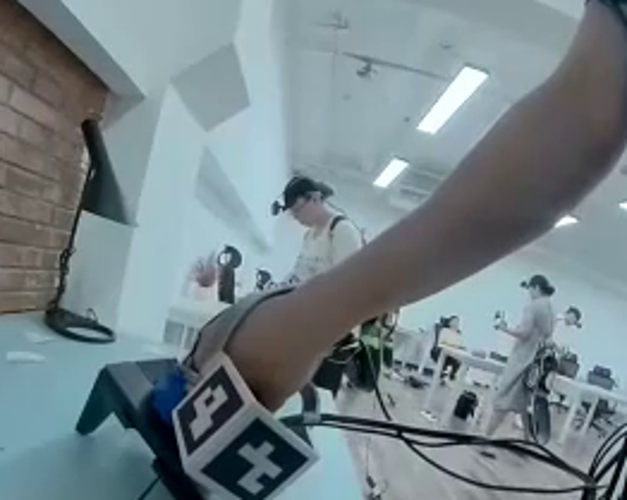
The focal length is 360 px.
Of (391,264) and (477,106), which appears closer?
(391,264)

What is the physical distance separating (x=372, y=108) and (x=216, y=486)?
13.975 feet

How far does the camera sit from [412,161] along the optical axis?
5.10m

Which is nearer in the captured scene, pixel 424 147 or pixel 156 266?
pixel 156 266

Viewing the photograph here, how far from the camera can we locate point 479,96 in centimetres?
344.7

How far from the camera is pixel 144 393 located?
307 mm

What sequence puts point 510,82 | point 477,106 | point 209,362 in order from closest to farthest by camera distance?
point 209,362, point 510,82, point 477,106

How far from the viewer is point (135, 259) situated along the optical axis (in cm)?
93.1

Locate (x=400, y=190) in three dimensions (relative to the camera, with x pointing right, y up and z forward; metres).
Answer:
(1.235, 0.851, 5.365)

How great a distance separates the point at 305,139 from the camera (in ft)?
16.35

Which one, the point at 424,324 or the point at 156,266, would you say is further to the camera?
the point at 424,324

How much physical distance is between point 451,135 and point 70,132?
4.17 meters

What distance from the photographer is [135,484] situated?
10.25 inches

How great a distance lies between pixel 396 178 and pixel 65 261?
5.05m

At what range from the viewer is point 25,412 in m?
0.30

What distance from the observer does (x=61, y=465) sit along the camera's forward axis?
0.24m

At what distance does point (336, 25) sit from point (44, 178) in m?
2.81

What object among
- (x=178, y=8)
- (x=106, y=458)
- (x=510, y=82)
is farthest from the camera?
(x=510, y=82)

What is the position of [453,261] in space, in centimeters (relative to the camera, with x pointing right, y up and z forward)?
(9.2, -0.6, 24.5)

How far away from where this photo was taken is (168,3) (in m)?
0.92

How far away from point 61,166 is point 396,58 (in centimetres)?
308.6

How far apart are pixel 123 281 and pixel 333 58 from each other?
3.09 m

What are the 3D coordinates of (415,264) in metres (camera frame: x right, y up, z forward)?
(0.066, -0.008, 0.245)
